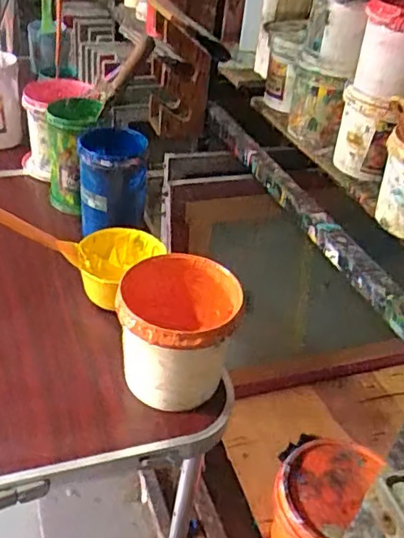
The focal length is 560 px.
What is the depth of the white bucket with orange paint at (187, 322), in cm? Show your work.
Edge pixels: (179, 253), (179, 412)
Physical span ≈ 17.1 cm
Span in the image = 412 - 253 = 159 px
Depth = focal length · physical span / span in the image = 560 · 17.1 / 159 = 60.2 cm
